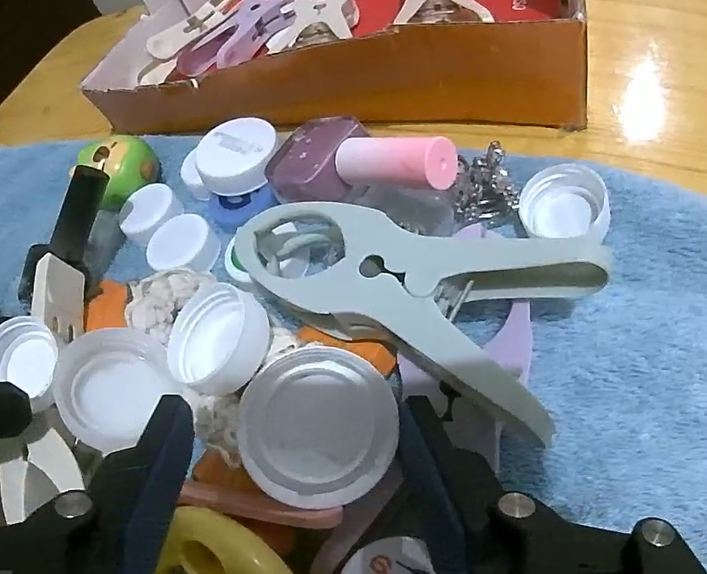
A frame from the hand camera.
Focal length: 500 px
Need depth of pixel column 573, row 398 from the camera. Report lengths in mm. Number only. 136
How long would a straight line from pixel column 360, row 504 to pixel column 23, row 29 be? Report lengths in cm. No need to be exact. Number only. 179
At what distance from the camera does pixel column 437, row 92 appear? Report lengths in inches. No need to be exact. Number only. 8
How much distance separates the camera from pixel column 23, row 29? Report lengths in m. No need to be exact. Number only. 1.22
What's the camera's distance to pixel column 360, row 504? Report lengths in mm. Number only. 119
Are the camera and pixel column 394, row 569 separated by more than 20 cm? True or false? false
